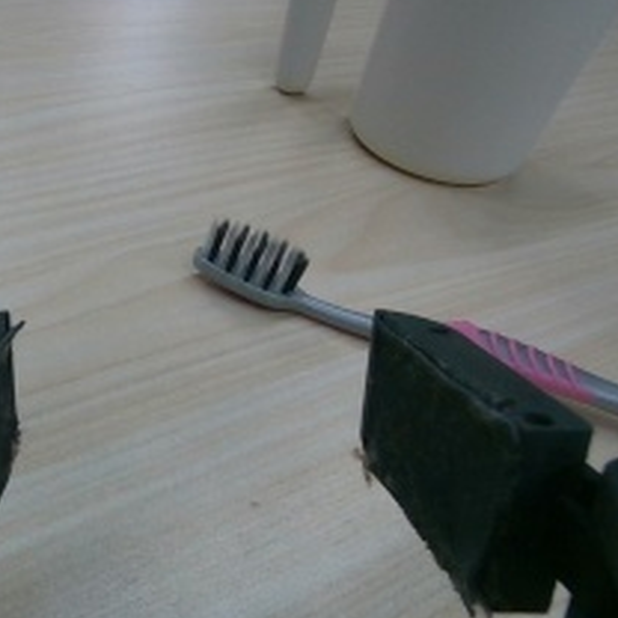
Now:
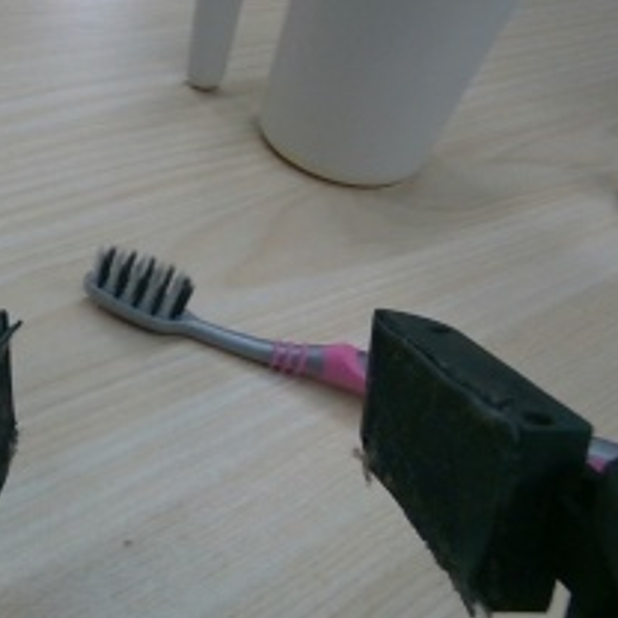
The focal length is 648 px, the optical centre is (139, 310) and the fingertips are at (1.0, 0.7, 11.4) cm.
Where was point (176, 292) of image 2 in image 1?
[289, 268]
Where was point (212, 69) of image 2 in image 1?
[300, 76]
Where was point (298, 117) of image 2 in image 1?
[396, 114]
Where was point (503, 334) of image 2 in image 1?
out of view
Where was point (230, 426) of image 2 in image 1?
[349, 399]
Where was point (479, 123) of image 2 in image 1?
[577, 130]
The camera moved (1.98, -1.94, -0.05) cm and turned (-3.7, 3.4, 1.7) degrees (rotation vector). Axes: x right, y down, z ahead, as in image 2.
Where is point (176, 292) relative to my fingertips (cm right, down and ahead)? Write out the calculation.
Match in image 1: (289, 268)
Lens distortion: small
Corrected for the turn = (289, 268) rotated by (3.7, -3.4, -1.7) degrees = (248, 223)
Disparity in x = 248 - 176 = 72 px
Pixels from centre = 248 - 139 = 109 px
Depth = (focal length * move right - pixels from centre * move ahead) / disparity = (648 * 1.98 - 109 * (-0.05)) / 72 = (1283.04 - (-5.45)) / 72 = 1288.49 / 72 = 17.9 cm
Right of the camera = (x - centre x) * depth / focal length = (176 - 139) * 17.9 / 648 = 1.0 cm
Down from the camera = (y - centre y) * depth / focal length = (292 - 310) * 17.9 / 648 = -0.5 cm
From the fingertips = (right, down, depth) - fingertips = (1.0, -0.5, 17.9) - (1.0, 0.7, 11.4) = (0.0, -1.2, 6.5) cm
Would closing now pinch that exact spot? no
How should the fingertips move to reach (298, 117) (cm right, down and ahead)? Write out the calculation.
Match in image 1: (396, 114)
Lens distortion: small
Corrected for the turn = (396, 114) rotated by (3.7, -3.4, -1.7) degrees = (351, 65)
Disparity in x = 351 - 298 = 53 px
Pixels from centre = 351 - 139 = 212 px
Depth = (focal length * move right - pixels from centre * move ahead) / disparity = (648 * 1.98 - 212 * (-0.05)) / 53 = (1283.04 - (-10.6)) / 53 = 1293.64 / 53 = 24.4 cm
Right of the camera = (x - centre x) * depth / focal length = (298 - 139) * 24.4 / 648 = 6.0 cm
Down from the camera = (y - centre y) * depth / focal length = (117 - 310) * 24.4 / 648 = -7.3 cm
From the fingertips = (right, down, depth) - fingertips = (6.0, -7.3, 24.4) - (1.0, 0.7, 11.4) = (5.0, -8.0, 13.0) cm
Would closing now pinch that exact spot? no
